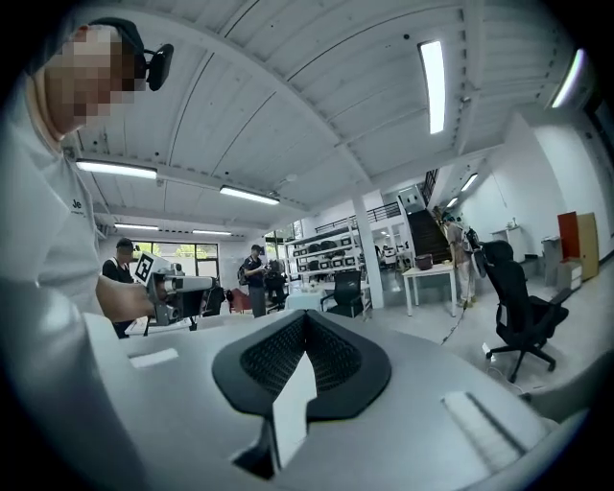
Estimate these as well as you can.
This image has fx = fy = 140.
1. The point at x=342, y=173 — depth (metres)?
about 2.866 metres
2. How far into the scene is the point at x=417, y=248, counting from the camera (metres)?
about 5.643 metres
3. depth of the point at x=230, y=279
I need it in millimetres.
about 5112 millimetres
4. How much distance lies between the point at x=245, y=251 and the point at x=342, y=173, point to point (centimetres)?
about 477.3 centimetres
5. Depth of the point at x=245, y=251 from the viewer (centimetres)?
about 569.1 centimetres
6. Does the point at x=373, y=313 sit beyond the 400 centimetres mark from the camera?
nope
